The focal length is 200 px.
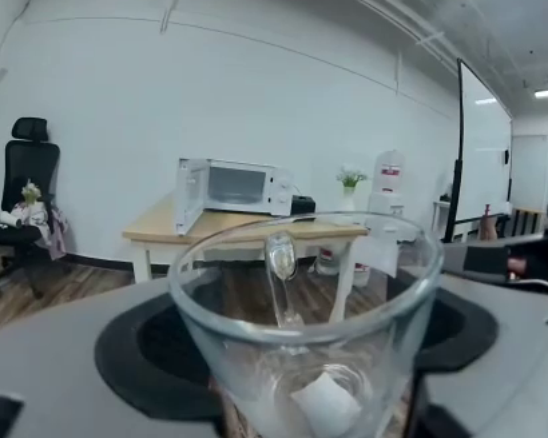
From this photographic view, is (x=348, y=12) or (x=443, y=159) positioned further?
(x=443, y=159)

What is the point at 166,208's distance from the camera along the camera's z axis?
39.04 inches

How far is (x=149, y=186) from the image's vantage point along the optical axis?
1.543 m

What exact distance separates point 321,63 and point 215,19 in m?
1.131

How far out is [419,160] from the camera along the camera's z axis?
2265 mm

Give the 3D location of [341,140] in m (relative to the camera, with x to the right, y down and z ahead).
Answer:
(0.689, -0.794, 1.880)

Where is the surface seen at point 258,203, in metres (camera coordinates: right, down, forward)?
(-0.083, -0.080, 1.087)

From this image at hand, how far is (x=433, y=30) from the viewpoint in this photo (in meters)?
1.184

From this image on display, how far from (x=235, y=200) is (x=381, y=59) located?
246.4 centimetres

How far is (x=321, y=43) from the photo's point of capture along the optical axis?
5.073 feet

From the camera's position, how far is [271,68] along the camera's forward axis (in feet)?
4.993

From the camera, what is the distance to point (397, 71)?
183.1 cm

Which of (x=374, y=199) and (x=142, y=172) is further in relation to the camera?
(x=374, y=199)

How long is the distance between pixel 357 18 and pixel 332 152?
1.808m

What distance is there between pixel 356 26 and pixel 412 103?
1.288m

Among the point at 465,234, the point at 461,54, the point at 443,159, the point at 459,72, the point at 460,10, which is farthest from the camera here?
the point at 465,234

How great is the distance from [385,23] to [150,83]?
293.0 centimetres

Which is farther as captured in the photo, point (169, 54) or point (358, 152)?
point (358, 152)

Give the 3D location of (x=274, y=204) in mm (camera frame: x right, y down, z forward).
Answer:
(2, -70, 1030)

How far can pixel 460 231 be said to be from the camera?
3.119 m

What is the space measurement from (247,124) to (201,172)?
0.932 m

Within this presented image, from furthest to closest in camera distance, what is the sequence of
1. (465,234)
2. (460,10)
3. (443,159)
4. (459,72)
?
(465,234) > (443,159) > (460,10) > (459,72)

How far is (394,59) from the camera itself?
178.5 centimetres
